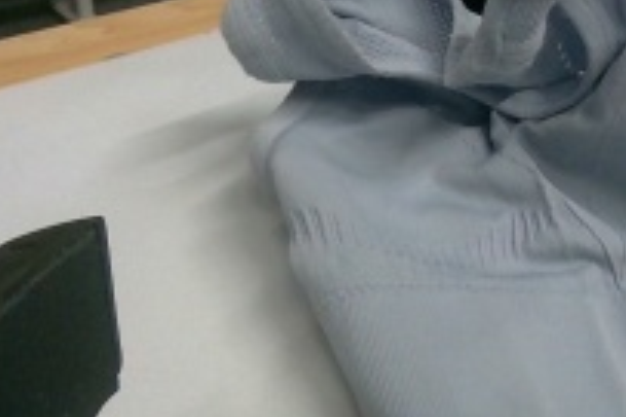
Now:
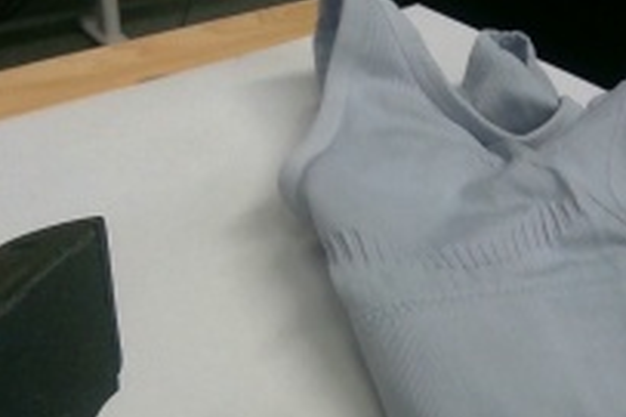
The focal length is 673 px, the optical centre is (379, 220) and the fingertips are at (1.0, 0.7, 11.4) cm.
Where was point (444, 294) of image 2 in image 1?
[408, 274]
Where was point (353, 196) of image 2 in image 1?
[315, 174]
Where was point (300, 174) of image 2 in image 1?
[267, 150]
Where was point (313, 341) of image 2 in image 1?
[277, 321]
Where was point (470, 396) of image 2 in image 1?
[437, 379]
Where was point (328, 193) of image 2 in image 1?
[291, 170]
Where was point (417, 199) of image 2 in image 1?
[386, 177]
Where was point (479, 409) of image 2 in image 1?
[446, 391]
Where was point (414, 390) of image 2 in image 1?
[380, 372]
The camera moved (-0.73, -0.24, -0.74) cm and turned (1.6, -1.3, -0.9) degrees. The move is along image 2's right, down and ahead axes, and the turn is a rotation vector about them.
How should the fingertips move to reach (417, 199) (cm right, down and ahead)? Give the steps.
Match in image 1: (386, 177)
Lens distortion: small
With the camera's turn undone = (386, 177) rotated by (-1.6, 1.3, 0.9) degrees = (402, 196)
Parallax in x = 402 - 417 = -15 px
Pixels from centre = 402 - 379 = 23 px
Depth = (focal length * move right - pixels from centre * move ahead) / parallax = (673 * (-0.73) - 23 * (-0.74)) / (-15) = (-491.29 - (-17.02)) / (-15) = -474.27 / (-15) = 31.6 cm
Right of the camera = (x - centre x) * depth / focal length = (417 - 379) * 31.6 / 673 = 1.8 cm
Down from the camera = (y - centre y) * depth / focal length = (199 - 220) * 31.6 / 673 = -1.0 cm
From the fingertips = (right, down, depth) - fingertips = (1.8, -1.0, 31.6) - (1.0, 0.7, 11.4) = (0.8, -1.7, 20.2) cm
Would the fingertips close on that exact spot? no
